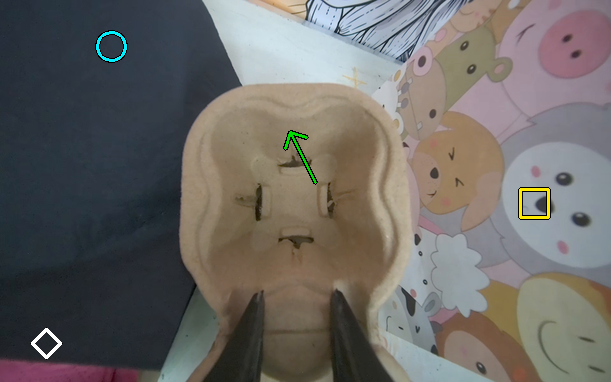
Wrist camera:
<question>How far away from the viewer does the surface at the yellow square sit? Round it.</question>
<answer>0.10m.</answer>
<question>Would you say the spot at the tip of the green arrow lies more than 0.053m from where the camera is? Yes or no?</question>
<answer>Yes.</answer>
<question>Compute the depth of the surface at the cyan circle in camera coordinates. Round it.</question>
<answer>0.12m.</answer>
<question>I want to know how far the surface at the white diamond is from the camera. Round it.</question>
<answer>0.08m.</answer>
